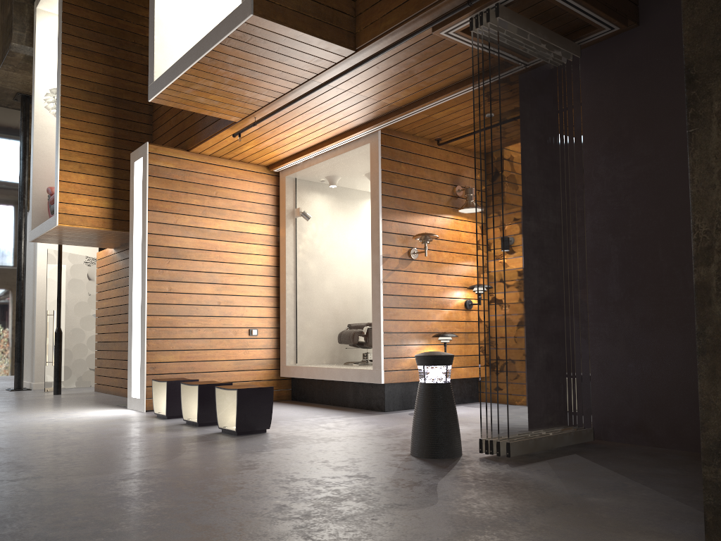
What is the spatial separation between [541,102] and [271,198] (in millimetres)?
4511

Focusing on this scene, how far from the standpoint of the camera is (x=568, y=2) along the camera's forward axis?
13.6 ft

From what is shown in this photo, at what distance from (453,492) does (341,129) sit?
183 inches

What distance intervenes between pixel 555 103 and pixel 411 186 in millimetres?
2594

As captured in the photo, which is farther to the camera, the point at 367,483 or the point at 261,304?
the point at 261,304

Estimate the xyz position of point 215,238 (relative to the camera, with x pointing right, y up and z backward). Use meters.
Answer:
(-1.78, 0.77, -7.64)

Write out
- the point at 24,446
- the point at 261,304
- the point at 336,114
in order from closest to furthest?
the point at 24,446, the point at 336,114, the point at 261,304

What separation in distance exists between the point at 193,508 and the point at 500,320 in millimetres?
2223

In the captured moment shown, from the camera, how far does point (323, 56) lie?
503 cm

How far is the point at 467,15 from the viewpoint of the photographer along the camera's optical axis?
430 cm

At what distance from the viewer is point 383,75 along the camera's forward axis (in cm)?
541

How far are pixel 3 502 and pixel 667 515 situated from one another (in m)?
3.10

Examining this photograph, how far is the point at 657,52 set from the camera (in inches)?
176

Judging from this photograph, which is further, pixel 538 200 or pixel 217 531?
pixel 538 200

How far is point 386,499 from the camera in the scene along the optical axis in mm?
3034

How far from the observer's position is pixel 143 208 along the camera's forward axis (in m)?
7.18

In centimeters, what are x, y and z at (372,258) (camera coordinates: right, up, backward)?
(12, 47, -669)

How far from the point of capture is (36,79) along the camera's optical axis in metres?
8.92

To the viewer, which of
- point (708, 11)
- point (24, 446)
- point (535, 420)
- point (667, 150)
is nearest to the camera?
point (708, 11)

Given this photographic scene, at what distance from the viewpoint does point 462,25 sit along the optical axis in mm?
4424

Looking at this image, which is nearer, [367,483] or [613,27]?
[367,483]

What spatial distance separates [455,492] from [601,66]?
3.52m

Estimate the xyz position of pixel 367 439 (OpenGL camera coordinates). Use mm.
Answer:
(58, -1080, -4874)
